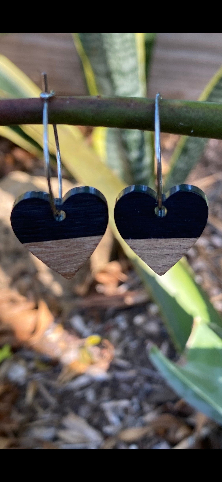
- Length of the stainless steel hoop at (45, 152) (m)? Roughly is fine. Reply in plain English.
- The true length of the stainless steel hoop at (45, 152), not its pixel size, is 0.03 metres.
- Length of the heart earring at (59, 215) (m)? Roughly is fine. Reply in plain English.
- The true length of the heart earring at (59, 215), not its pixel size, is 0.04 metres.
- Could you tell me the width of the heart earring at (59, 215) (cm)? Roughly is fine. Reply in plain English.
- The heart earring at (59, 215) is roughly 2 centimetres across.
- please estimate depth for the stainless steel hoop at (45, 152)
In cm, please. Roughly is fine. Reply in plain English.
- The stainless steel hoop at (45, 152) is at a depth of 11 centimetres.
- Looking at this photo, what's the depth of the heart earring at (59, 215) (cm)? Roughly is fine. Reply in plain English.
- The heart earring at (59, 215) sits 11 centimetres from the camera.
